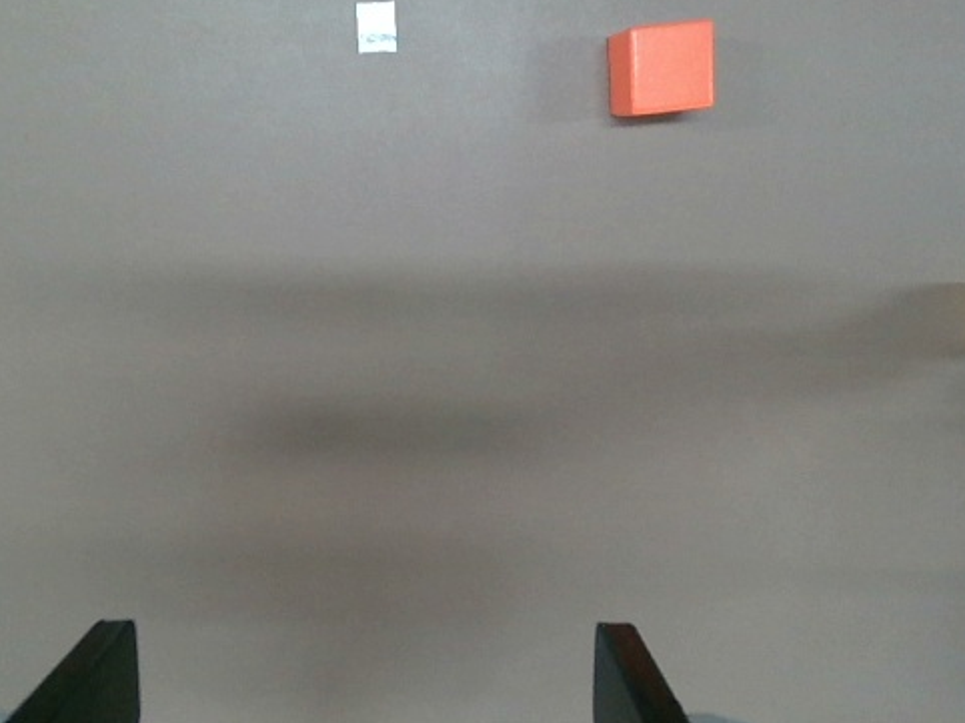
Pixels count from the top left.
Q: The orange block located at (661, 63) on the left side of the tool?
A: no
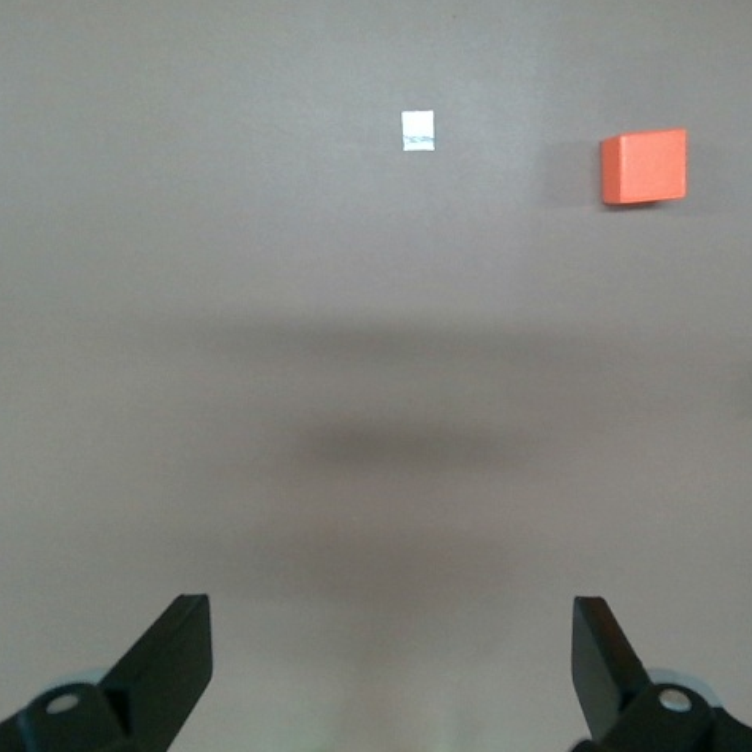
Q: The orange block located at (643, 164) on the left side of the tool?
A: no
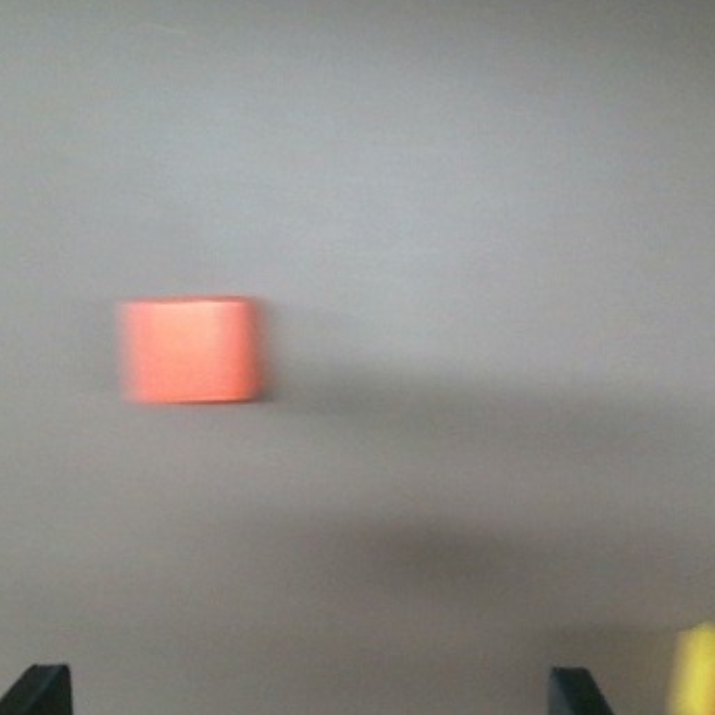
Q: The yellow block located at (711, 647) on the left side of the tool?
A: no
